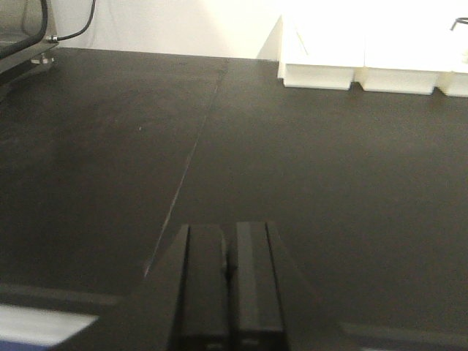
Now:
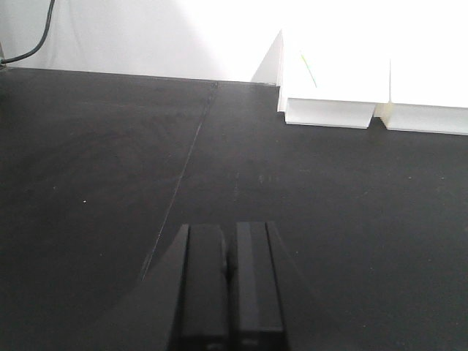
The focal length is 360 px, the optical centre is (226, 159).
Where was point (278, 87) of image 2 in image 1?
[278, 62]
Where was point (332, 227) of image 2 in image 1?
[313, 144]
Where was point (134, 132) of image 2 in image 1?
[166, 91]
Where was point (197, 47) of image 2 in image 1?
[212, 29]
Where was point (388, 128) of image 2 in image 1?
[364, 89]
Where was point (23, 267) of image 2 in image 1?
[105, 160]
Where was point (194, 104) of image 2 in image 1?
[211, 73]
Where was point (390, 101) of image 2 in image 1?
[365, 65]
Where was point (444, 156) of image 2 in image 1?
[405, 107]
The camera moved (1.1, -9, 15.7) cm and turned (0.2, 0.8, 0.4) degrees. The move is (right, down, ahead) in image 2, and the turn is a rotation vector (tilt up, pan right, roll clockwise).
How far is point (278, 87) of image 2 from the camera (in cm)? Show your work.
Match in image 1: (278, 62)
Lens distortion: small
Corrected for the turn = (278, 62) rotated by (-0.2, -0.8, -0.4) degrees = (272, 63)
Shift in y = 63 − 87 = -24 px
Pixels from centre = 63 − 159 = -96 px
Depth = (focal length × move down − pixels from centre × move ahead) / shift = (360 × (-9) − (-96) × 15.7) / (-24) = (-3240 − (-1507.2)) / (-24) = -1732.8 / (-24) = 72.2 cm
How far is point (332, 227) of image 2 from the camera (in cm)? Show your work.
Match in image 1: (313, 144)
Lens distortion: small
Corrected for the turn = (313, 144) rotated by (-0.2, -0.8, -0.4) degrees = (308, 145)
Shift in y = 145 − 227 = -82 px
Pixels from centre = 145 − 159 = -14 px
Depth = (focal length × move down − pixels from centre × move ahead) / shift = (360 × (-9) − (-14) × 15.7) / (-82) = (-3240 − (-219.8)) / (-82) = -3020.2 / (-82) = 36.8 cm
